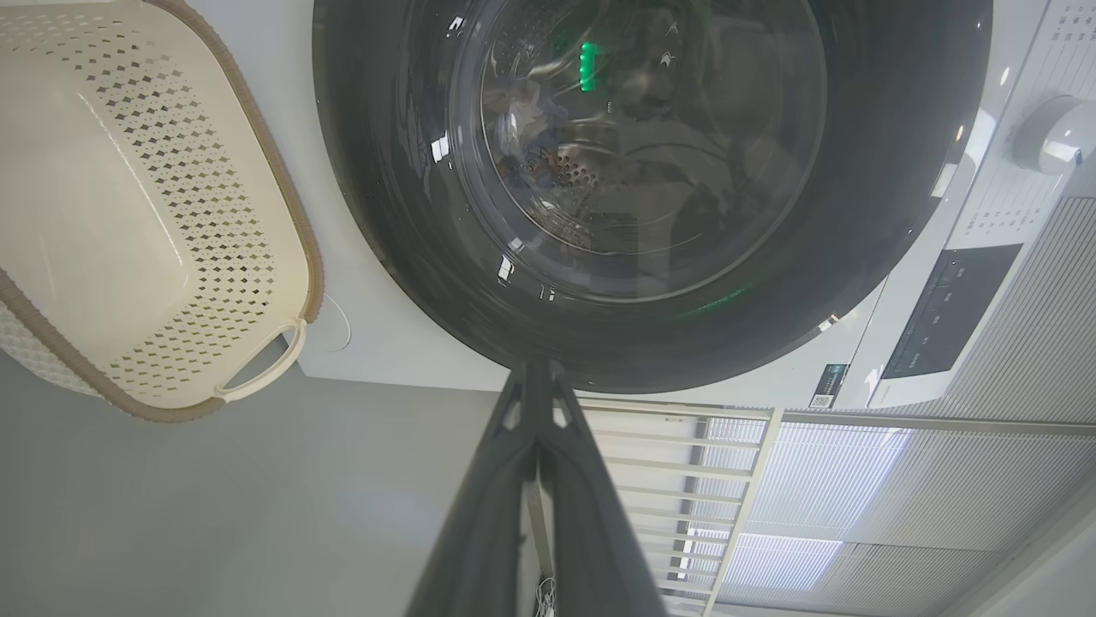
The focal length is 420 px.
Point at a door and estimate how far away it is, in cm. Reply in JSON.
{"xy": [411, 213], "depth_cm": 35.4}
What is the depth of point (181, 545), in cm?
40.8
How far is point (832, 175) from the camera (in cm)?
31.1
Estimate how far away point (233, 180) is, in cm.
38.2
